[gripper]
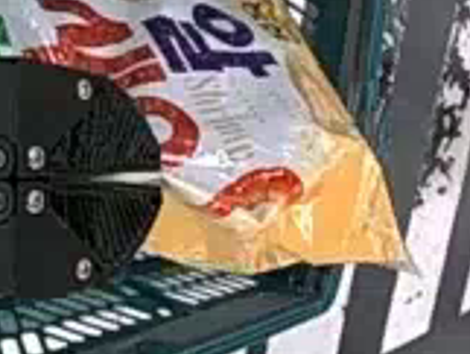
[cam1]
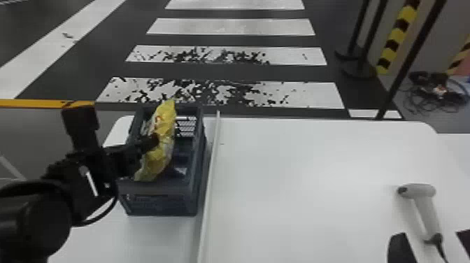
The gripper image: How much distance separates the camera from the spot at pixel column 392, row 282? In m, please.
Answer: 2.4
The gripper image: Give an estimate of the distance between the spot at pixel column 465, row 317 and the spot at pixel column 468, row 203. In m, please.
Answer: 0.7
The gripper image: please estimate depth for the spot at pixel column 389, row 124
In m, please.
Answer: 2.1
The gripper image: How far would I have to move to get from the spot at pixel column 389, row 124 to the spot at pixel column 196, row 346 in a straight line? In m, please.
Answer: 1.9
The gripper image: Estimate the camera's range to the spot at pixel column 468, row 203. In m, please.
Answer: 2.7
